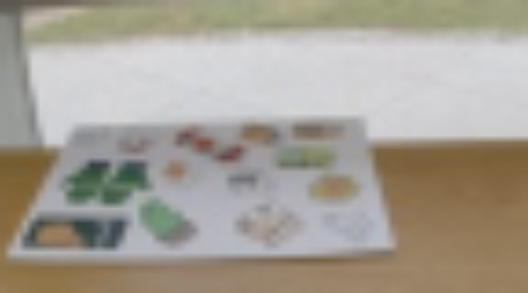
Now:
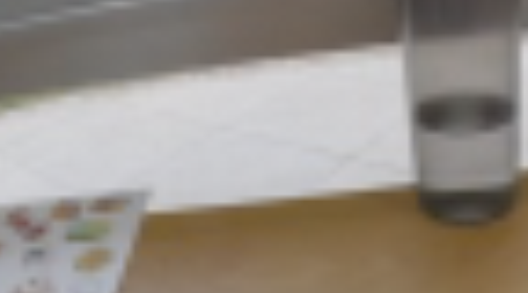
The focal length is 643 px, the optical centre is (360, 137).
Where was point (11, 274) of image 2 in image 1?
[221, 202]
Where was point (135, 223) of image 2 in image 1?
[364, 151]
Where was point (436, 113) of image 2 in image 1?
out of view
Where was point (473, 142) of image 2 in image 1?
out of view
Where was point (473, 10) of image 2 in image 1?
out of view
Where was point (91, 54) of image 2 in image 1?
out of view
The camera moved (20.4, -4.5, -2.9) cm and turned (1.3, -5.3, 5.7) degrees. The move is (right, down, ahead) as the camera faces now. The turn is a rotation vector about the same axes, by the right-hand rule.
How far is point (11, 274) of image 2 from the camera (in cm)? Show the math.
Same point in image 1: (221, 202)
Lens distortion: too large to triangulate
Depth by eye ≈ 39.8 cm
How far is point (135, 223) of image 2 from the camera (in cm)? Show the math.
Same point in image 1: (364, 151)
Lens distortion: too large to triangulate
Depth by eye ≈ 44.2 cm
